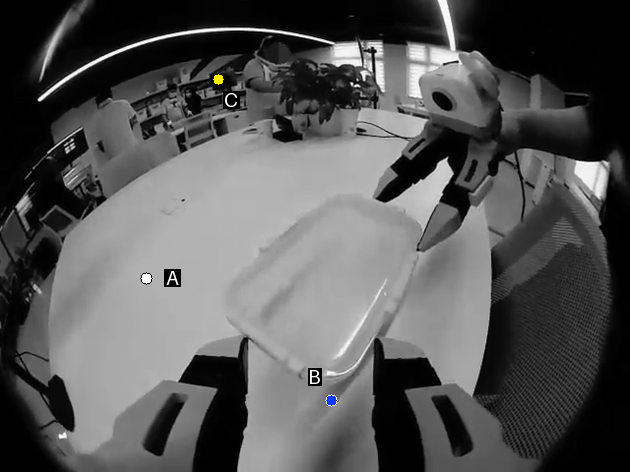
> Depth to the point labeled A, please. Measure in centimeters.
24.0 cm
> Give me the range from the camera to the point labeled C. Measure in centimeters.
283.5 cm
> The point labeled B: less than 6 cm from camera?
no
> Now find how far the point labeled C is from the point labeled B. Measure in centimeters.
471.0 cm
